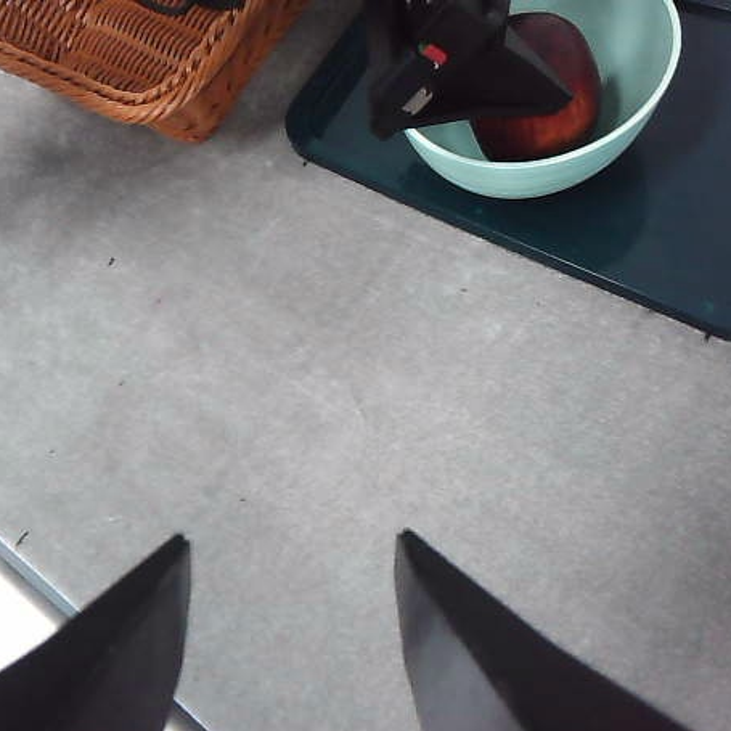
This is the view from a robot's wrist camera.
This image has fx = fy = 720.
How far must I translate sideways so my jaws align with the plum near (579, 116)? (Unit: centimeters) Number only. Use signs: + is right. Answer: +12.2
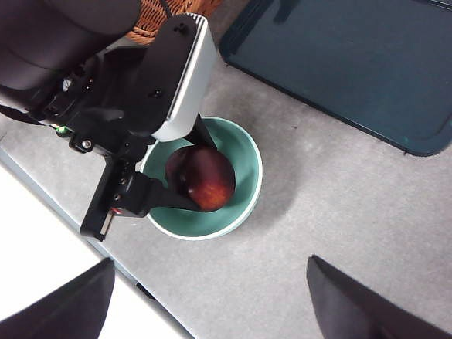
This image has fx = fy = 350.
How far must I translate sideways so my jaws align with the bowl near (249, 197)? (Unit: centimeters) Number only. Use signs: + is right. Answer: +3.6
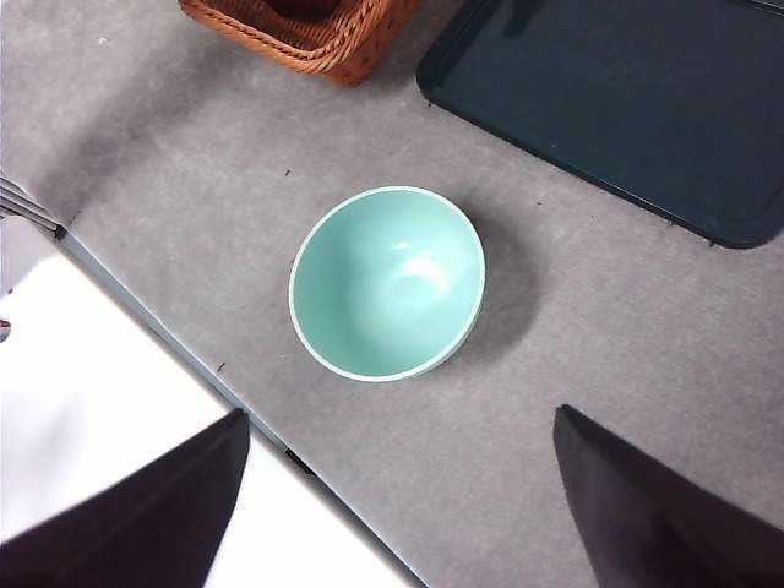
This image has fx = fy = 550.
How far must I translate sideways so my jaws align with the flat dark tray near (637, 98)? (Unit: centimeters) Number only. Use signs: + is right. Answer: +15.3
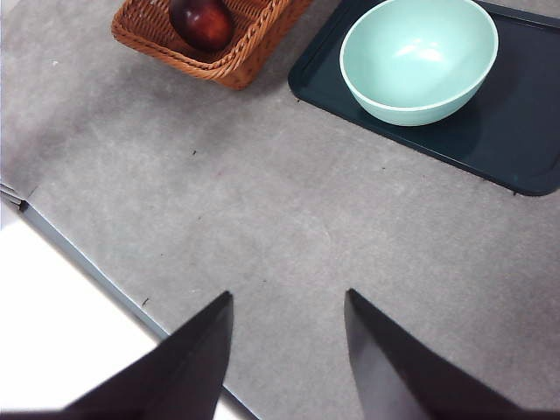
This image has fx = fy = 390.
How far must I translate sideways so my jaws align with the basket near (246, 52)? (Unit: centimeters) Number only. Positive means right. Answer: -3.8
